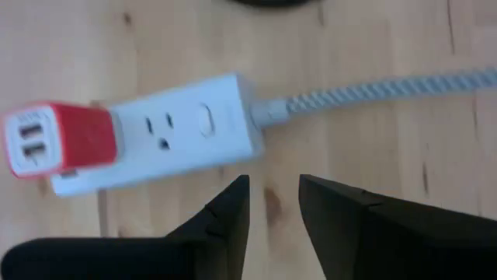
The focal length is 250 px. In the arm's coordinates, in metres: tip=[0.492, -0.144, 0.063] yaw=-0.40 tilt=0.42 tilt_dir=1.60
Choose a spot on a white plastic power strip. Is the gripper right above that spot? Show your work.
White plastic power strip: pixel (182, 128)
Where the gripper would land: (282, 171)
Gap right in the image ≈ -0.051 m
Gap up in the image ≈ 0.026 m
Image right, in the arm's axes = (cos(yaw), sin(yaw)) = (cos(-0.40), sin(-0.40)) = (0.921, -0.389)
Image up, in the arm's axes = (-sin(yaw), cos(yaw)) = (0.389, 0.921)
Move = gap right × image right + gap up × image up = -0.051 × (0.921, -0.389) + 0.026 × (0.389, 0.921) = (-0.037, 0.044) m
Goal = tip + move = (0.492, -0.144) + (-0.037, 0.044) = (0.455, -0.100) m
Distance to move = √((-0.037)² + 0.044²) = 0.057 m
Lined up (within 0.02 m)? 0.057 ≥ 0.02, so no
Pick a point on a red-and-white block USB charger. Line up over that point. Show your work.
Red-and-white block USB charger: pixel (59, 140)
Where the gripper would land: (282, 171)
Gap right in the image ≈ -0.089 m
Gap up in the image ≈ 0.019 m
Image right, in the arm's axes = (cos(yaw), sin(yaw)) = (cos(-0.40), sin(-0.40)) = (0.921, -0.389)
Image up, in the arm's axes = (-sin(yaw), cos(yaw)) = (0.389, 0.921)
Move = gap right × image right + gap up × image up = -0.089 × (0.921, -0.389) + 0.019 × (0.389, 0.921) = (-0.075, 0.052) m
Goal = tip + move = (0.492, -0.144) + (-0.075, 0.052) = (0.417, -0.092) m
Distance to move = √((-0.075)² + 0.052²) = 0.091 m
Lined up to begin with (within 0.02 m)? 0.091 ≥ 0.02, so no
